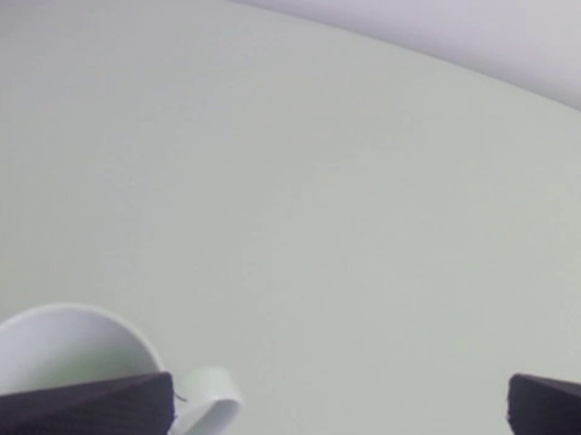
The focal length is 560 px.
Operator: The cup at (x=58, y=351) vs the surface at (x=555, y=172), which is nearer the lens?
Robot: cup at (x=58, y=351)
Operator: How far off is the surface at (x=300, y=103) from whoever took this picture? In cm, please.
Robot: 45.1
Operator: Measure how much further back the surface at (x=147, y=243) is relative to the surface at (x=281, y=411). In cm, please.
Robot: 6.7
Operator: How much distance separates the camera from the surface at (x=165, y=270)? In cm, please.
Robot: 33.3
